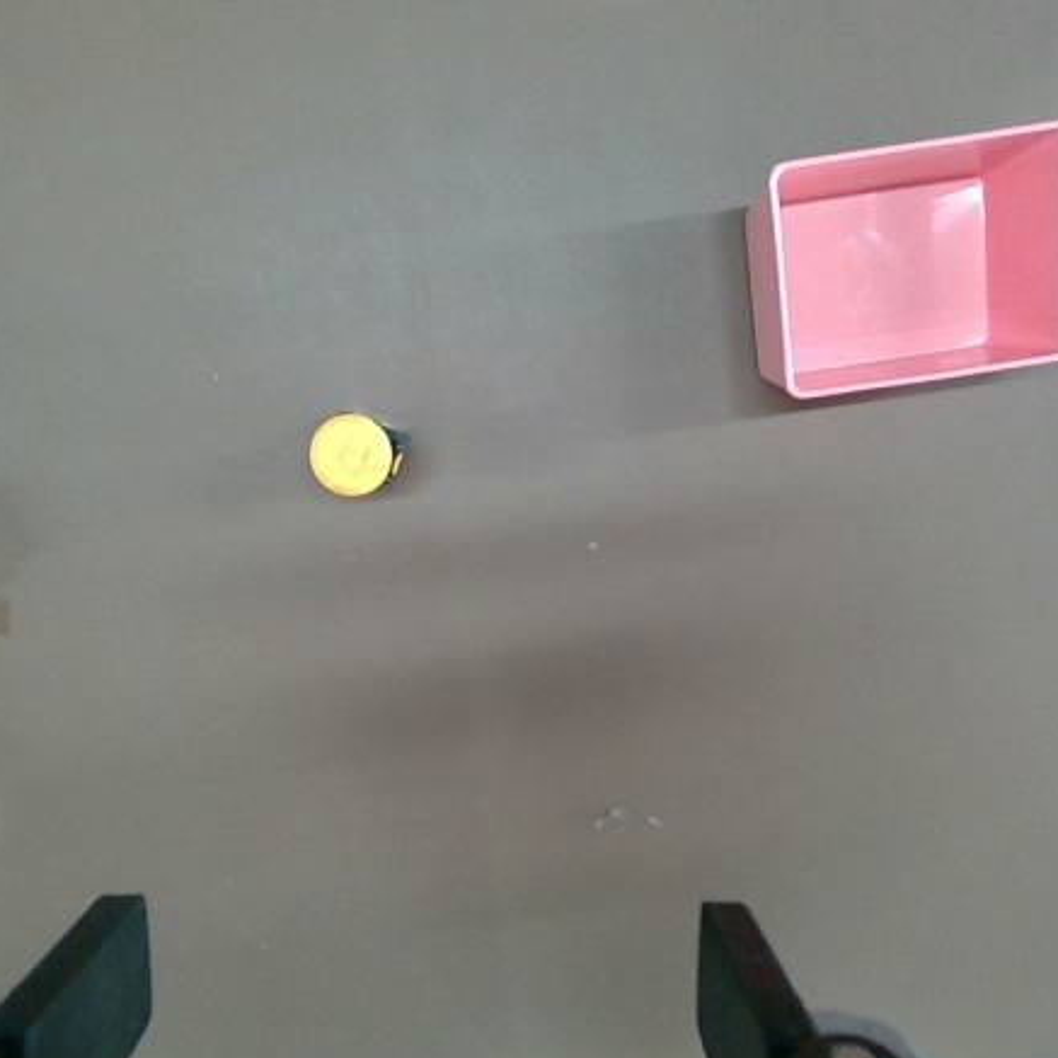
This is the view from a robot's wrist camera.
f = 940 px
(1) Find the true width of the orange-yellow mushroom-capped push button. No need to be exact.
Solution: 4 cm
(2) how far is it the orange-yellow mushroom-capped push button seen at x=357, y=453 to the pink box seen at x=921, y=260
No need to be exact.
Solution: 32 cm
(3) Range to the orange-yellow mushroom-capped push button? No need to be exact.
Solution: 45 cm
